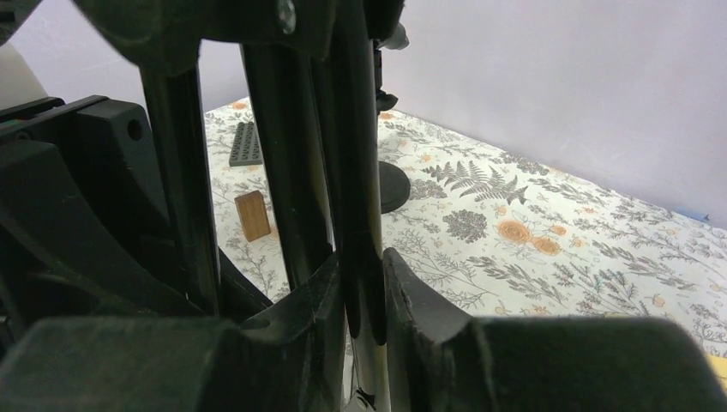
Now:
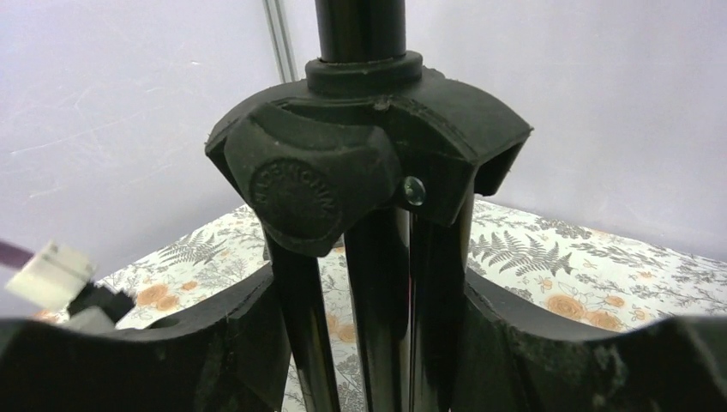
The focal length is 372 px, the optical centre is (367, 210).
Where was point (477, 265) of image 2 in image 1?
[440, 189]
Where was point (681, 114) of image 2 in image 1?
[652, 60]
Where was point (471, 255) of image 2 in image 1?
[436, 179]
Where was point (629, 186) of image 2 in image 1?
[591, 128]
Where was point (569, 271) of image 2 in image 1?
[523, 202]
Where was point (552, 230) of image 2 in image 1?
[514, 164]
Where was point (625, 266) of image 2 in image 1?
[573, 202]
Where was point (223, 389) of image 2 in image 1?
on the gripper
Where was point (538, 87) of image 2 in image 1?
[525, 17]
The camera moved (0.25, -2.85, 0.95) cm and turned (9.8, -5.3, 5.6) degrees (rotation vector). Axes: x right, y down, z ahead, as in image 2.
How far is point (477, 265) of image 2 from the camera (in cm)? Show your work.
Match in image 1: (440, 189)
Lens distortion: small
Corrected for the turn = (440, 189) rotated by (-9.8, 5.3, -5.6) degrees = (478, 244)
Disparity in y = 244 - 265 = -21 px
Pixels from centre = 244 - 210 = 34 px
Depth = (focal length * move down - pixels from centre * move ahead) / disparity = (372 * (-2.85) - 34 * 0.95) / (-21) = (-1060.2 - 32.3) / (-21) = -1092.5 / (-21) = 52.0 cm
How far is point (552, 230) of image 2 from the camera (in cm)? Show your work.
Match in image 1: (514, 164)
Lens distortion: small
Corrected for the turn = (514, 164) rotated by (-9.8, 5.3, -5.6) degrees = (551, 211)
Disparity in y = 211 - 230 = -19 px
Pixels from centre = 211 - 210 = 1 px
Depth = (focal length * move down - pixels from centre * move ahead) / disparity = (372 * (-2.85) - 1 * 0.95) / (-19) = (-1060.2 - 0.95) / (-19) = -1061.15 / (-19) = 55.9 cm
